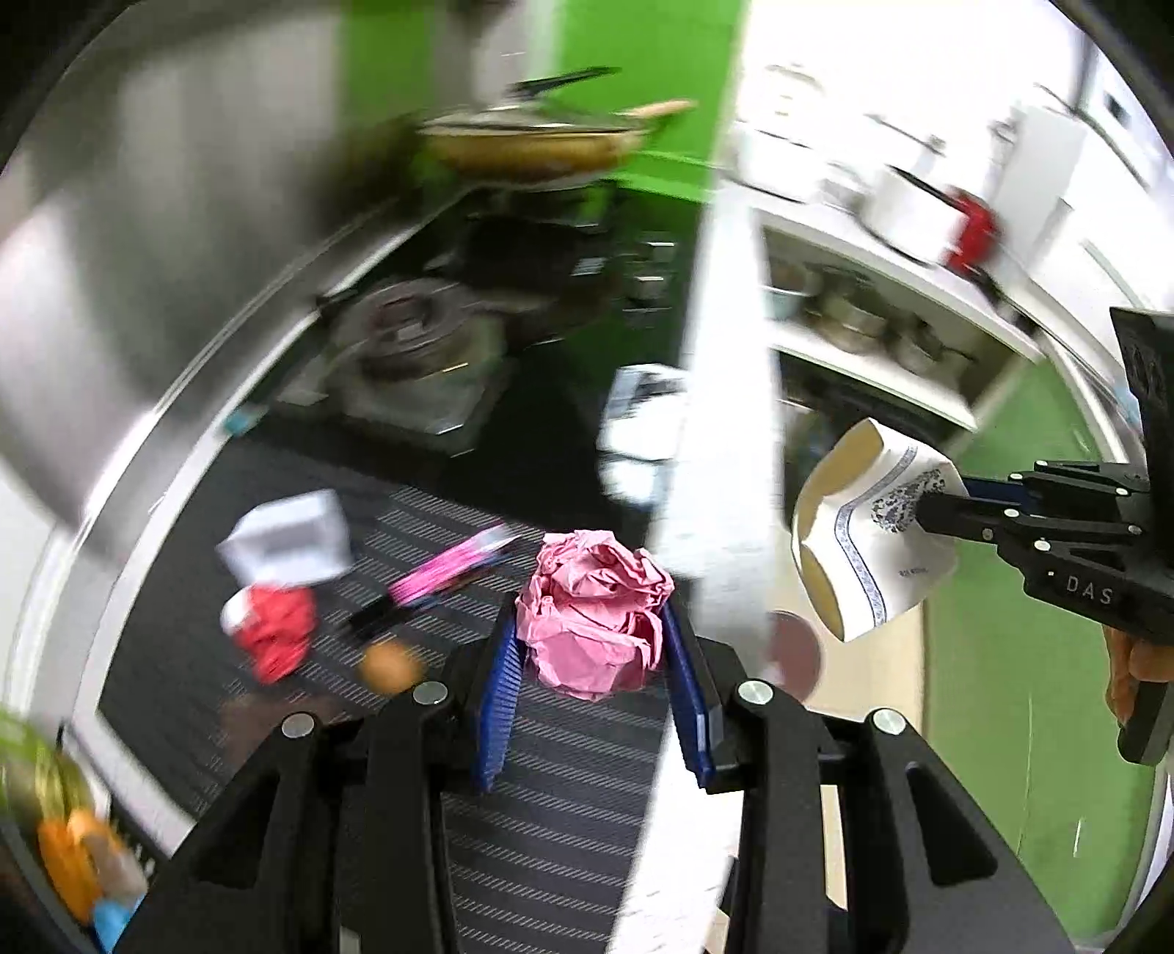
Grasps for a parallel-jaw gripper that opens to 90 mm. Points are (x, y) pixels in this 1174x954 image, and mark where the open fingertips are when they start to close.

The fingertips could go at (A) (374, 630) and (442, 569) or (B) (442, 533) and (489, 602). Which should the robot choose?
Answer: B

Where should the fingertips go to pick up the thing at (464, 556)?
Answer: [[418, 564], [445, 612]]

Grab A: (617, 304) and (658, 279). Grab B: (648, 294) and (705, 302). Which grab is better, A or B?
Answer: A

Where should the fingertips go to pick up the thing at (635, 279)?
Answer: [[613, 287], [671, 296]]

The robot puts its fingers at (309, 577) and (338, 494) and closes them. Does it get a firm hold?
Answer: Yes

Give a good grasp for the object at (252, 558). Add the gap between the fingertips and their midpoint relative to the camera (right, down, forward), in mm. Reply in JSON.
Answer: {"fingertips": [[236, 579], [318, 621]], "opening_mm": 84, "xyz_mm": [-214, 69, 242]}

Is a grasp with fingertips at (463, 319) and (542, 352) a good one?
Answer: No

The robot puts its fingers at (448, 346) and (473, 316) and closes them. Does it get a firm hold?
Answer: No

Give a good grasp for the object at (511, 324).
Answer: [[452, 327], [543, 350]]

